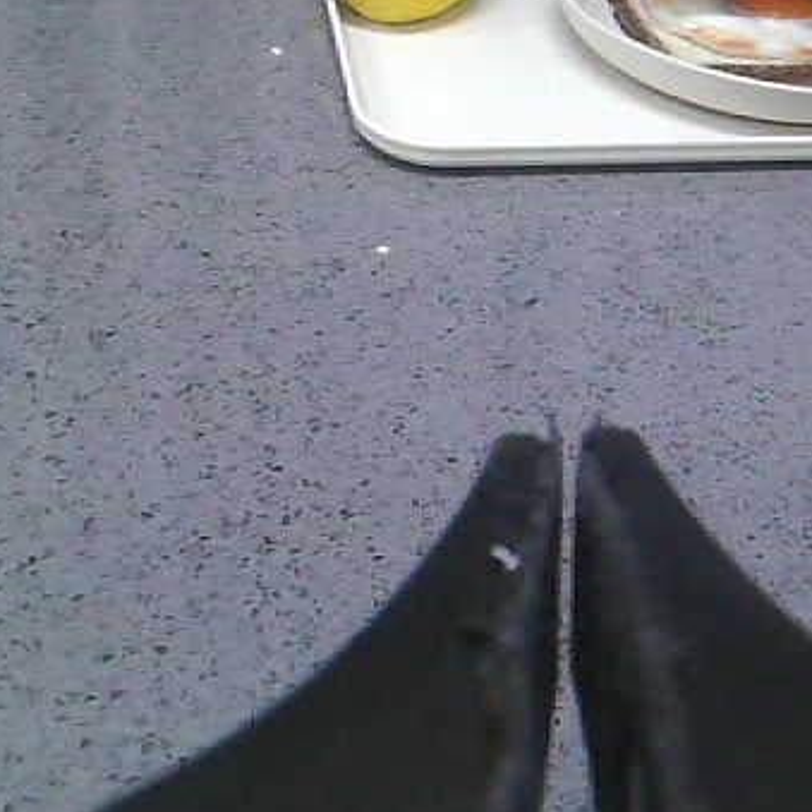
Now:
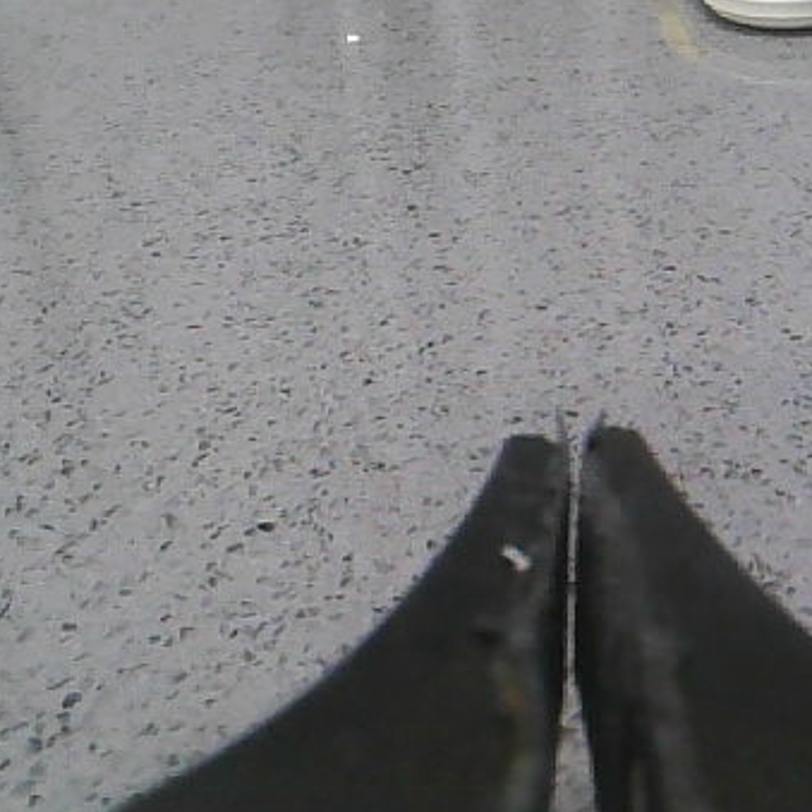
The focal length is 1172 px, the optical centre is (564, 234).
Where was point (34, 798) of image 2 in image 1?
out of view
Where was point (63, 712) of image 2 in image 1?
out of view
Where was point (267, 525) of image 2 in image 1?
out of view
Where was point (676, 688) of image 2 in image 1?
on the gripper
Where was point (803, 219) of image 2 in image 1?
[407, 414]
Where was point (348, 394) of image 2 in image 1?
out of view
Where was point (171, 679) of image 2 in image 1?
out of view
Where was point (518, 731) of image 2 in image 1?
on the gripper
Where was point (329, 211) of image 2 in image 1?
out of view
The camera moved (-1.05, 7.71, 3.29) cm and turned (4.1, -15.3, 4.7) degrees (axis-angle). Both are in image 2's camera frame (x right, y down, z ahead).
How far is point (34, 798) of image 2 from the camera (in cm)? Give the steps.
In image 1: out of view, so can't triangulate
Estimated depth ≈ 16.4 cm
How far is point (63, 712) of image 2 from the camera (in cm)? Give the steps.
In image 1: out of view, so can't triangulate
Estimated depth ≈ 17.7 cm
